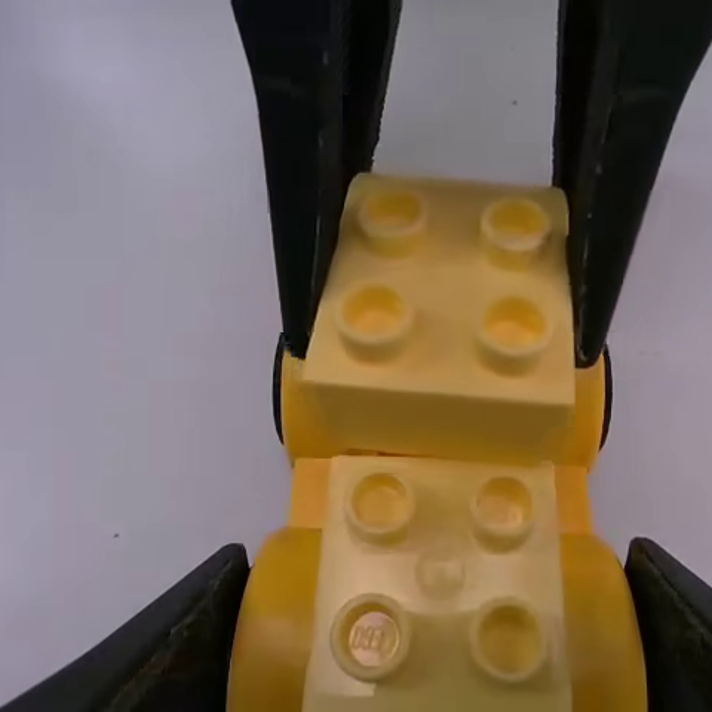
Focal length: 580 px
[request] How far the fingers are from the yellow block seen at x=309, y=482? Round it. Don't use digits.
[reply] three centimetres
